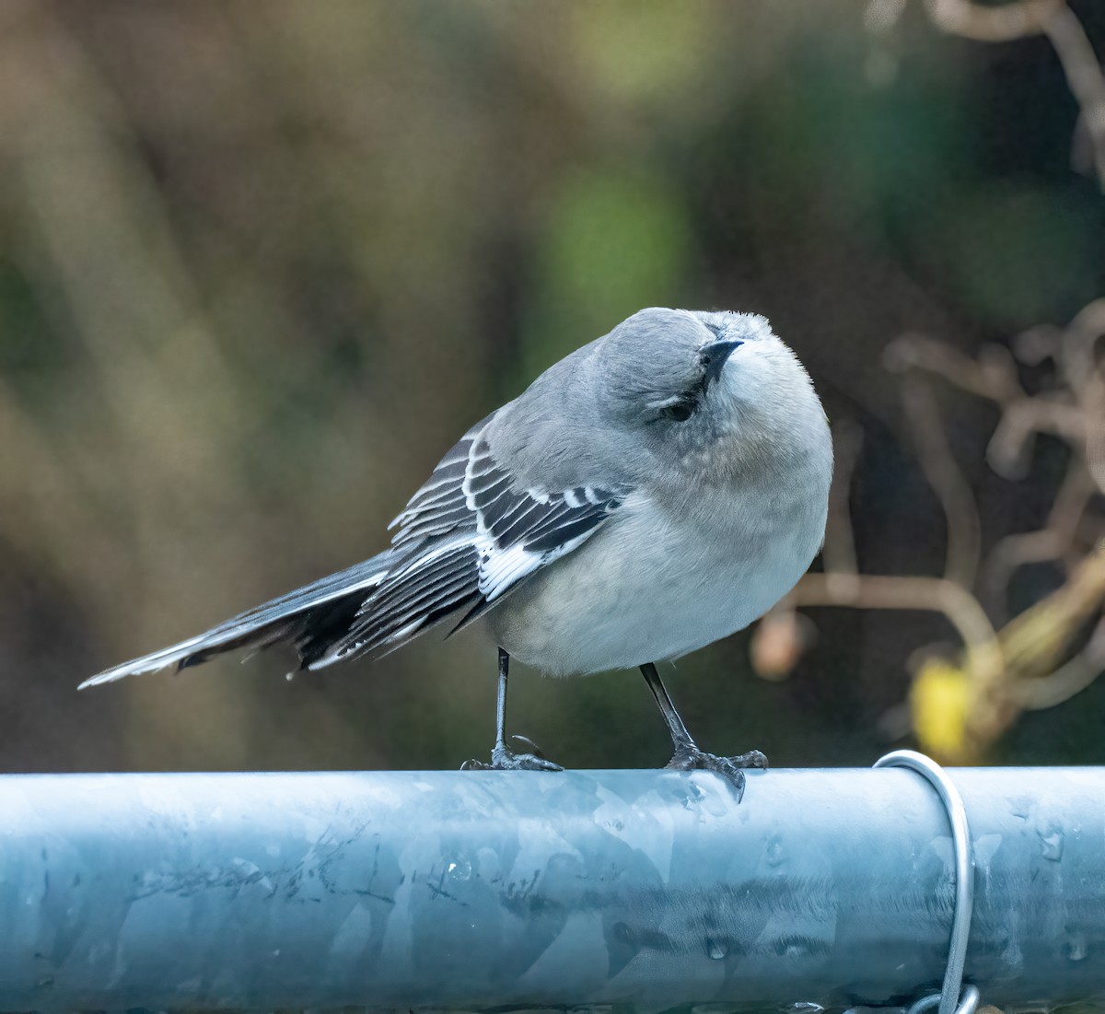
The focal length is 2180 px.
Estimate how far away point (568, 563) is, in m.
0.529
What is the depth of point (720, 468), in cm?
52.0
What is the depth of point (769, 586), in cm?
51.6
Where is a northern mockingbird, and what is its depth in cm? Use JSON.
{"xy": [590, 518], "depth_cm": 52.7}
